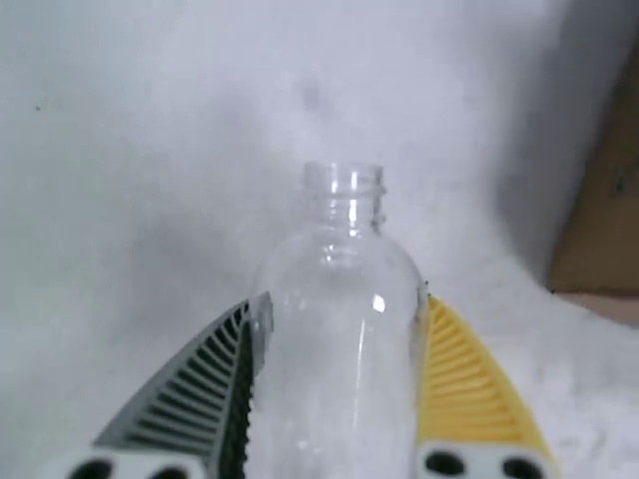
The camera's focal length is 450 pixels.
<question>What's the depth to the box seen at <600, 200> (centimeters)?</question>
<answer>15.2</answer>
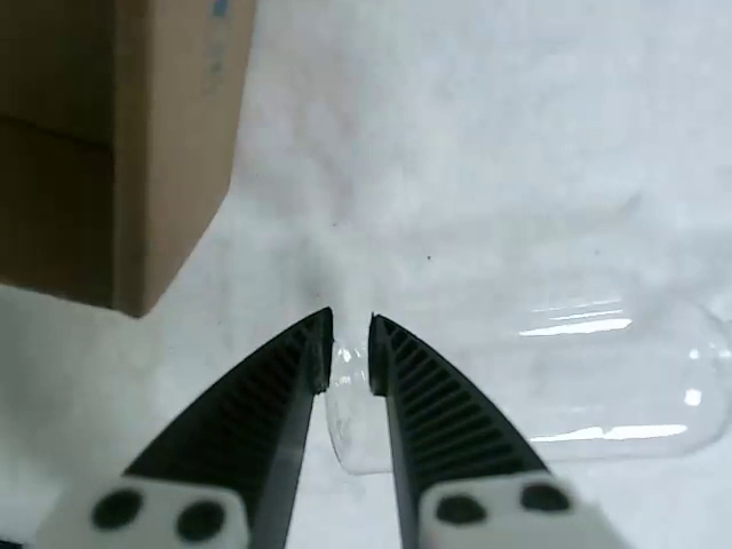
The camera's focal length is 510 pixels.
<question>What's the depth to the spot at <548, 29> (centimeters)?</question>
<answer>11.6</answer>
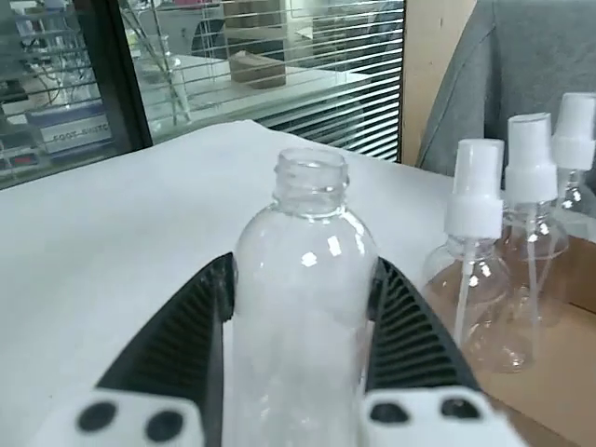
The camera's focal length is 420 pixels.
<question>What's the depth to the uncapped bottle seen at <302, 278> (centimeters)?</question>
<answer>11.4</answer>
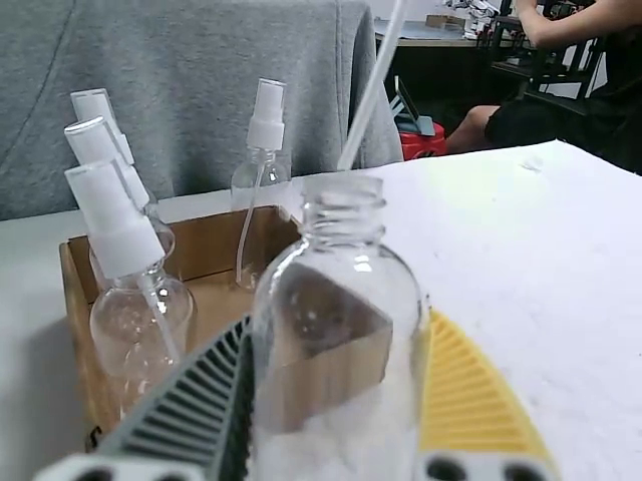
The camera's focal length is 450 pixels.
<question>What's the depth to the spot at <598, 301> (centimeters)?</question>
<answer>38.6</answer>
